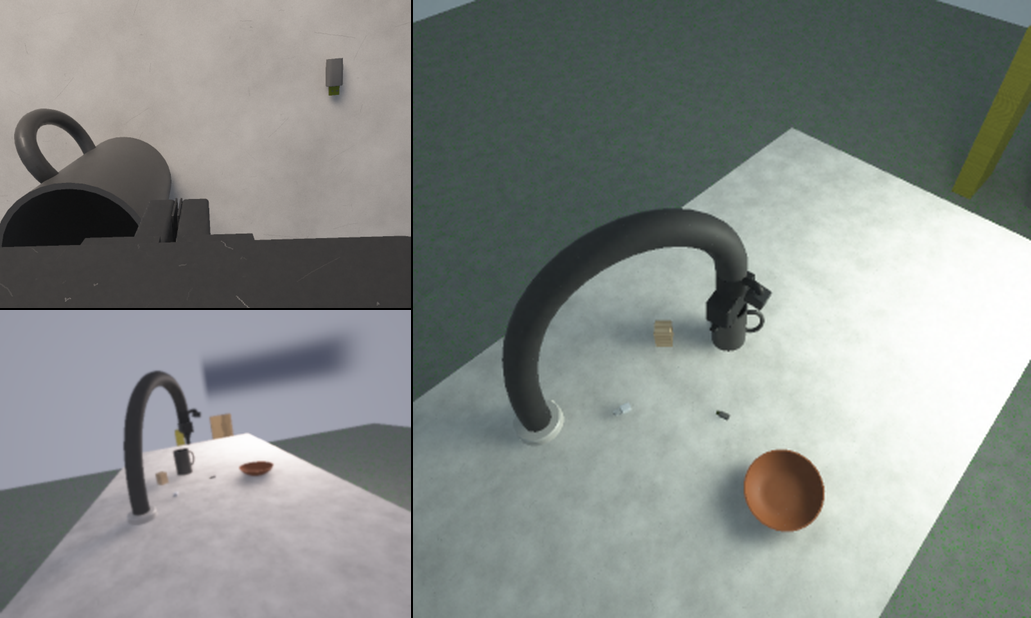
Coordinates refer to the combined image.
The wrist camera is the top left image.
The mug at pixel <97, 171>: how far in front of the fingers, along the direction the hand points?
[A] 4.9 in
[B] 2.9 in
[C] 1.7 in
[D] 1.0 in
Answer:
C
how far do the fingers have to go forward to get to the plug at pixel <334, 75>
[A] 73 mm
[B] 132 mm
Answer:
B
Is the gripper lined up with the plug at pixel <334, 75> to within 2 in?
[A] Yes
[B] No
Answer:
B
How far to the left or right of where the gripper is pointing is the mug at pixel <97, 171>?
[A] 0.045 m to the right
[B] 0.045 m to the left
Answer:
B
